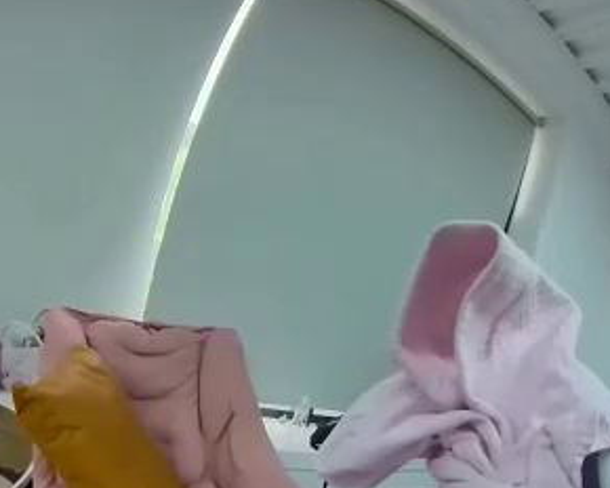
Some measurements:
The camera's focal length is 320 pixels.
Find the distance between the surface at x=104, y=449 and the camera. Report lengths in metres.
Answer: About 0.492m from the camera.
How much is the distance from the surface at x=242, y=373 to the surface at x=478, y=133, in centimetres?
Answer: I'd say 175.5cm.
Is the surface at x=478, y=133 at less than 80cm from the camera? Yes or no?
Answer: No.
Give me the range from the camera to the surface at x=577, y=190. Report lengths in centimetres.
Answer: It's roughly 172.4cm from the lens.
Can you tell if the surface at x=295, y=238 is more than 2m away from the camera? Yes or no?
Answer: No.
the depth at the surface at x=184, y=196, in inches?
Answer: Roughly 49.5in from the viewpoint.
